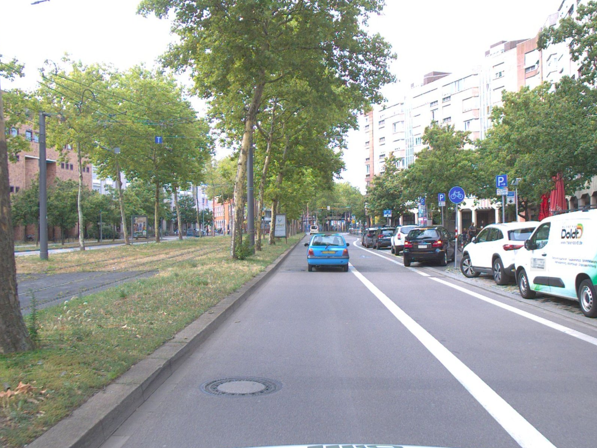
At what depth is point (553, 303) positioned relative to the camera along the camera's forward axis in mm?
11942

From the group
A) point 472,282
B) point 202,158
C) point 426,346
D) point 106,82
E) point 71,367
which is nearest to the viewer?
point 71,367

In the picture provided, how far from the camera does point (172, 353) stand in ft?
21.6

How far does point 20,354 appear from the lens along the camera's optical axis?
5.94m

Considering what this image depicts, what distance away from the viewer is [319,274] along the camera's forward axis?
21.2 m

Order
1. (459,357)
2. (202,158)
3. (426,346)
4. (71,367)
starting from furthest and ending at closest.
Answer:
1. (202,158)
2. (426,346)
3. (459,357)
4. (71,367)

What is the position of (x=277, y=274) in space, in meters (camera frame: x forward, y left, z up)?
(21.09, 0.73, -1.68)

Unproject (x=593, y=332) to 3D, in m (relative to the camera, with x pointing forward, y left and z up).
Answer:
(8.80, -4.37, -1.54)

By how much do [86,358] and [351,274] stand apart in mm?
15571

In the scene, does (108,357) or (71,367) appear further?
(108,357)

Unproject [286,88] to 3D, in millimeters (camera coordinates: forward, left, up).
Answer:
(33035, 634, 7064)

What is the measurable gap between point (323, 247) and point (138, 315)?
516 inches

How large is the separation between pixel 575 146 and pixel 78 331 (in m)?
19.0

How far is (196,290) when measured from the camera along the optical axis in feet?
43.1

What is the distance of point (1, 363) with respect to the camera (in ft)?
18.6

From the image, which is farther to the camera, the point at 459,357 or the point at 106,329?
the point at 106,329

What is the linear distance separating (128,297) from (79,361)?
6459 mm

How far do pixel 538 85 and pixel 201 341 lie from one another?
125 ft

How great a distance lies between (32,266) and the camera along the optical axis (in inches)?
1101

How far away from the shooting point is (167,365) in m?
6.07

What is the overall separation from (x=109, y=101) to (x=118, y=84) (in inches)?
238

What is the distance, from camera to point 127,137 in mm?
50004

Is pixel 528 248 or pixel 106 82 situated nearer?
pixel 528 248
